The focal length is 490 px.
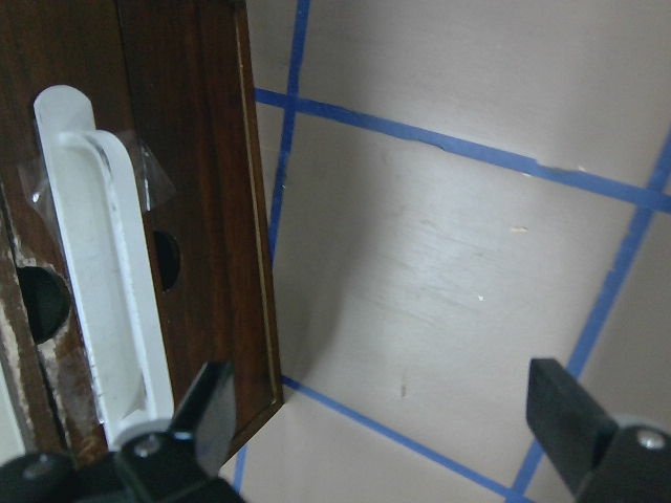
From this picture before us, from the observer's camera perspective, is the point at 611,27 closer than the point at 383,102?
Yes

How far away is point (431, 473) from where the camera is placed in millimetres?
392

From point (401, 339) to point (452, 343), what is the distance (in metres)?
0.04

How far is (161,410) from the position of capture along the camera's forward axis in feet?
0.86

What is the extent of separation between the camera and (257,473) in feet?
1.60

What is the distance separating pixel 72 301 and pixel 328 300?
0.19 metres

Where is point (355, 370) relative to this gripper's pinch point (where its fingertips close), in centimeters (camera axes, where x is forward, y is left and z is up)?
(23.8, 0.2, -5.9)

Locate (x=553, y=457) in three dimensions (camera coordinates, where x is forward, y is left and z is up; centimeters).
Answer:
(12.6, -5.4, -5.4)

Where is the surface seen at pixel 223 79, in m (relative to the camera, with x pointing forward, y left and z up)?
(0.334, 0.082, 0.116)

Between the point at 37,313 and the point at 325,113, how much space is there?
0.21 m

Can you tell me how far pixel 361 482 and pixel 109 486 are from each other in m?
0.38

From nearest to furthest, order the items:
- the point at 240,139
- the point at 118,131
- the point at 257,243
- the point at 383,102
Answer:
the point at 118,131
the point at 383,102
the point at 240,139
the point at 257,243

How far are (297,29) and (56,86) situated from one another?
0.17 metres

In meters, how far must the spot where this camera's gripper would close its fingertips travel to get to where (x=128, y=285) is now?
0.14

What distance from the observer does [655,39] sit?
25.1 centimetres

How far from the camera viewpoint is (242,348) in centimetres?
38.2

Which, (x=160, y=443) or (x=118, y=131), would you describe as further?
(x=118, y=131)

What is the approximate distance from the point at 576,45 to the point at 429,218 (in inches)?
5.17

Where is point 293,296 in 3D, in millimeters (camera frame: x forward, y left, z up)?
(404, 42, -38)

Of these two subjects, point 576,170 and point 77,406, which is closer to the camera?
point 77,406

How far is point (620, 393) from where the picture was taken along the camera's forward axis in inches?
12.15

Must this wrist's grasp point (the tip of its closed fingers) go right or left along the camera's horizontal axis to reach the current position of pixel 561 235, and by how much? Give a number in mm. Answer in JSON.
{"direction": "right", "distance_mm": 121}

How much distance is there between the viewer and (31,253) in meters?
0.23

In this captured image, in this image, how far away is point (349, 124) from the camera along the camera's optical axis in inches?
13.38

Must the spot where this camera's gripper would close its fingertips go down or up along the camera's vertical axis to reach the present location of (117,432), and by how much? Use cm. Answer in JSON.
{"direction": "down", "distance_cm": 6.3}

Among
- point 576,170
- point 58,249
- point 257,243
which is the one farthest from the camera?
point 257,243

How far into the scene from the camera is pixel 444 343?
0.35 m
